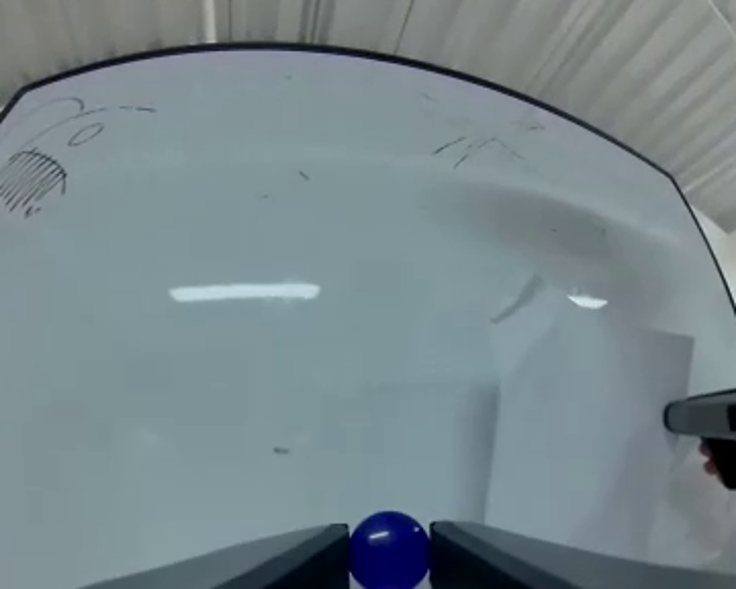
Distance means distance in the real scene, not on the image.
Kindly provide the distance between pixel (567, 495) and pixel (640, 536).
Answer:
119 millimetres
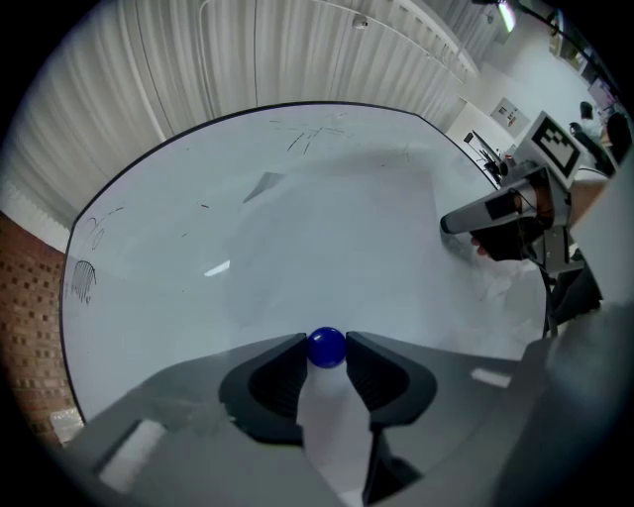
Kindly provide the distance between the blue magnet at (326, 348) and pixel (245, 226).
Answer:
123 millimetres
